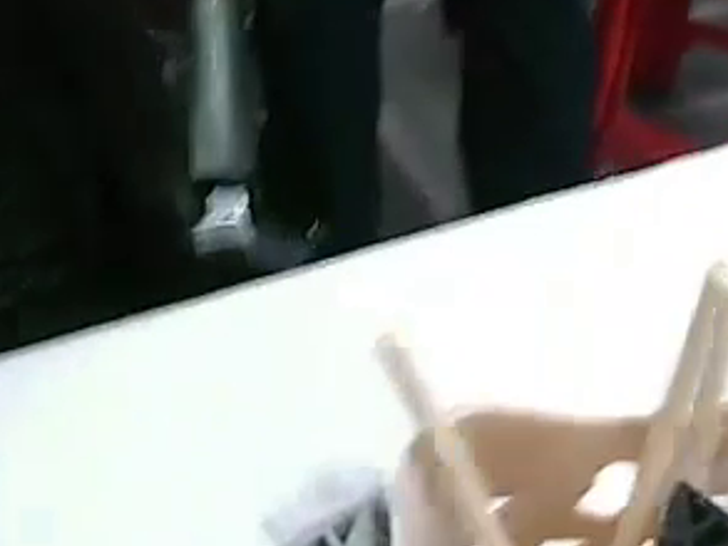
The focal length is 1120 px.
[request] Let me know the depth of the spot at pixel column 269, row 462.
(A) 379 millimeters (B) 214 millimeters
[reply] (A) 379 millimeters
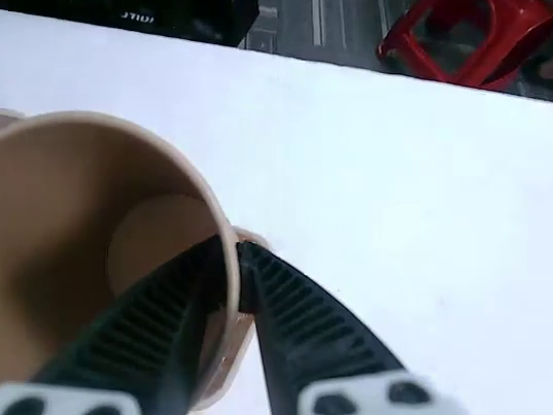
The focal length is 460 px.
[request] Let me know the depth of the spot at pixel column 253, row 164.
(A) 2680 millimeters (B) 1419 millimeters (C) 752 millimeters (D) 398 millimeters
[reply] (D) 398 millimeters
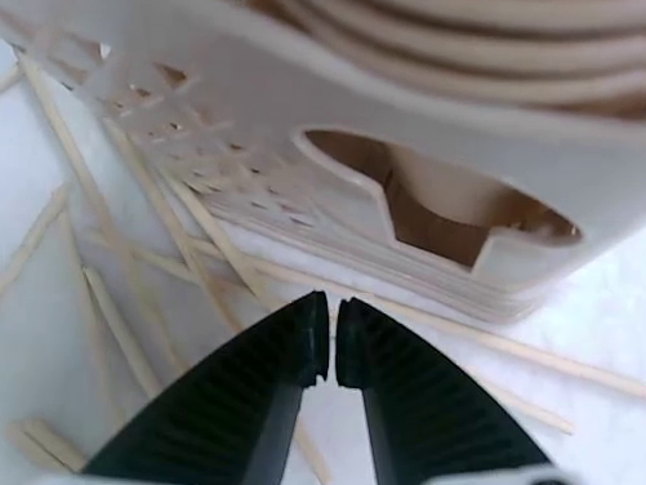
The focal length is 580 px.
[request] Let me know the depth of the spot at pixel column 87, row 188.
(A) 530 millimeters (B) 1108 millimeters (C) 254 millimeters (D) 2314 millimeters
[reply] (C) 254 millimeters
